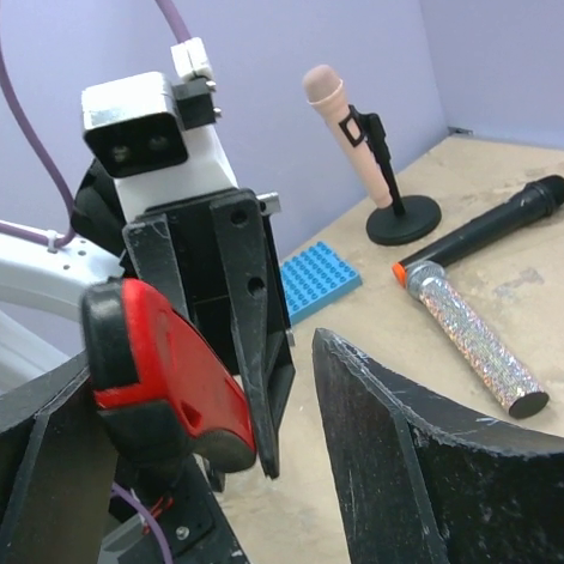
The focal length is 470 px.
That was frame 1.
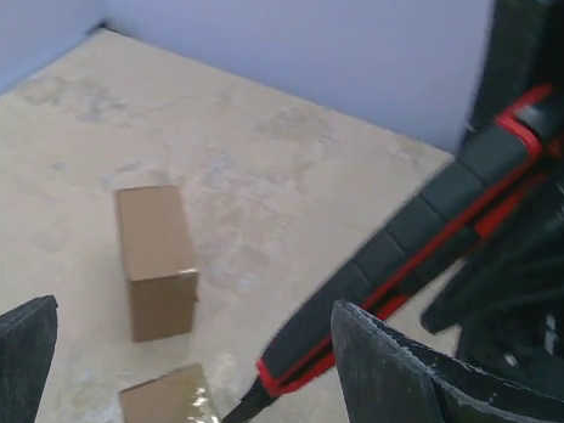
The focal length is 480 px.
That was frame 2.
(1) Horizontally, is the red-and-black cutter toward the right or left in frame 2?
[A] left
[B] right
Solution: [B] right
